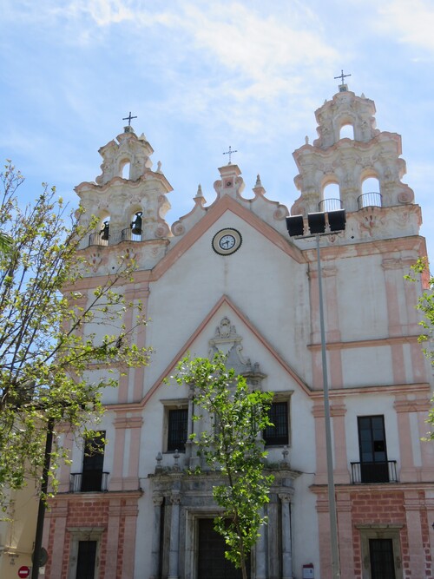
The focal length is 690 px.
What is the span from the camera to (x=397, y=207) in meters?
27.0

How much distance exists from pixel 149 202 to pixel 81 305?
571 cm

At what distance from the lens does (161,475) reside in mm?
25312

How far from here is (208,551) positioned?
2466 centimetres

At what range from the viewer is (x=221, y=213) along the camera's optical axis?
2977 cm

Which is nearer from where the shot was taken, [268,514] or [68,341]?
[68,341]

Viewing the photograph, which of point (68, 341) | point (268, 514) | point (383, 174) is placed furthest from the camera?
point (383, 174)

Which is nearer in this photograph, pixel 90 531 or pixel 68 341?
pixel 68 341

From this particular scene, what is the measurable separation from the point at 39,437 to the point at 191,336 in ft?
35.8

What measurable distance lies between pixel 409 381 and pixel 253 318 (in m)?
6.56

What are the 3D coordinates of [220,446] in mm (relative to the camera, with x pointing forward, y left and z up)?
(18766, -83, -4284)

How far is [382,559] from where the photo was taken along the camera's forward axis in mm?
22688

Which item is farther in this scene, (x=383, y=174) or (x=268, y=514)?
(x=383, y=174)

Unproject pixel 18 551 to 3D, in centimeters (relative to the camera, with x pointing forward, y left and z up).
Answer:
(2859, 824, -1089)

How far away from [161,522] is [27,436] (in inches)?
381

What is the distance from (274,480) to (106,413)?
8006mm

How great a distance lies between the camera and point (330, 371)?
84.0 ft

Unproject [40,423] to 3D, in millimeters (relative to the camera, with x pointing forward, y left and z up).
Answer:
(25578, 6565, -4968)

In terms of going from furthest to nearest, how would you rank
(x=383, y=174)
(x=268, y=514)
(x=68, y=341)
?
(x=383, y=174)
(x=268, y=514)
(x=68, y=341)

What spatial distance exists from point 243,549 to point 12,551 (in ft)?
46.7

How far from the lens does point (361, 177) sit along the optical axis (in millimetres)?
29078

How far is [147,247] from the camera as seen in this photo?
30734mm

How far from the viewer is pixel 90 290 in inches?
1217
